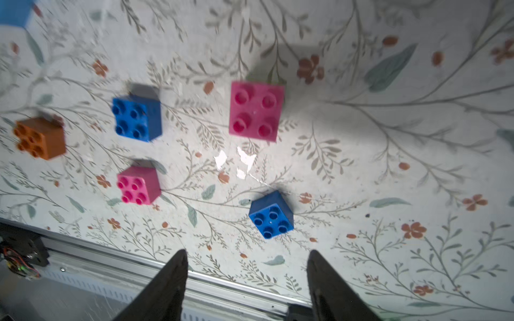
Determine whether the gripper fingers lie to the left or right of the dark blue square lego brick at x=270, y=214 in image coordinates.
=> left
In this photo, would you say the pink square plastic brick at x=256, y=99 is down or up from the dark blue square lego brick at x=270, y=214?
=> up
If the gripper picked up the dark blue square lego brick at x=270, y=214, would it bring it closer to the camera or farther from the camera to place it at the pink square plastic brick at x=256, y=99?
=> closer
